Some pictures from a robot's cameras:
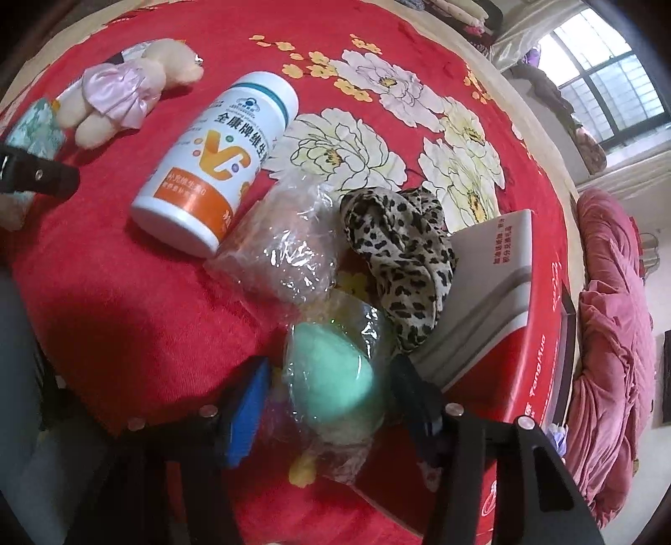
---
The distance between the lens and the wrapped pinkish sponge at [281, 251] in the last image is 10.2 centimetres.
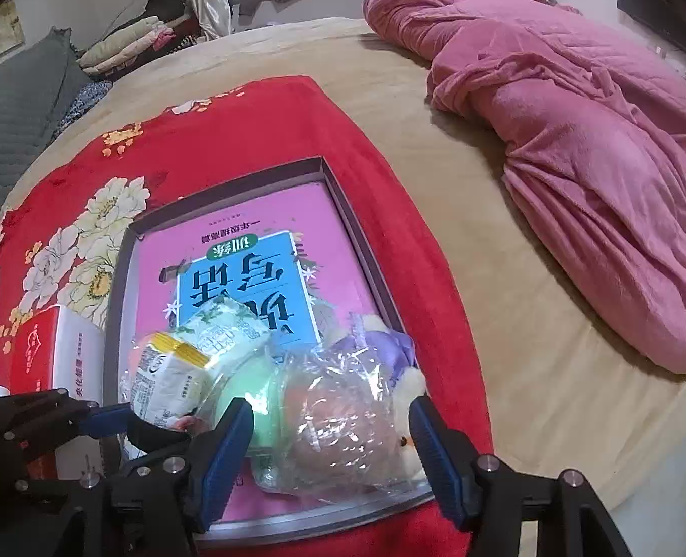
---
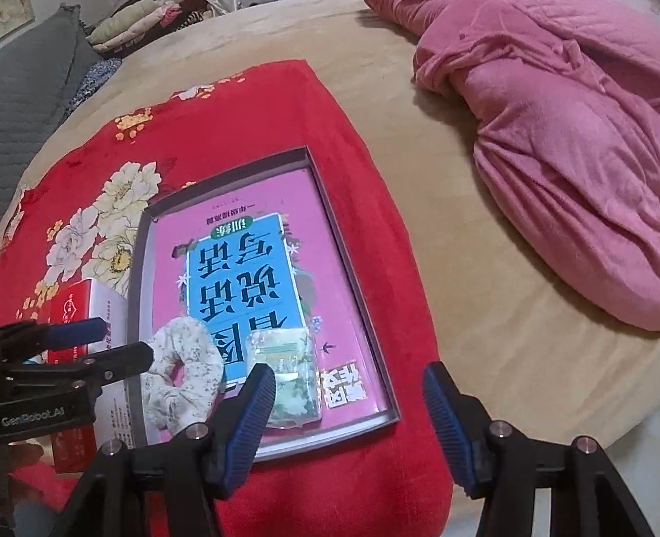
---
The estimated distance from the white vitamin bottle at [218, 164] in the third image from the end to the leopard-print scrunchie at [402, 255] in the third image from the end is 9.2 centimetres.
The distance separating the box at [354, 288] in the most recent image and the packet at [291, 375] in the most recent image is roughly 9.1 centimetres.
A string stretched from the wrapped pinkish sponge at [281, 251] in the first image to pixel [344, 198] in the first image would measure 4.3 centimetres.
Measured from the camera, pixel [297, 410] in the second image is 13.2 centimetres away.
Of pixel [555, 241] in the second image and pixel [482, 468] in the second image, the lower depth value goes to pixel [482, 468] in the second image.
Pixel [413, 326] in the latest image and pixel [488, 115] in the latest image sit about 26.1 centimetres from each other.
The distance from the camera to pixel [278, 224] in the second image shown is 28.5 centimetres.
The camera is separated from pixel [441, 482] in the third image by 18.3 centimetres.
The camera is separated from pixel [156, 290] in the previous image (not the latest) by 25.6 centimetres.
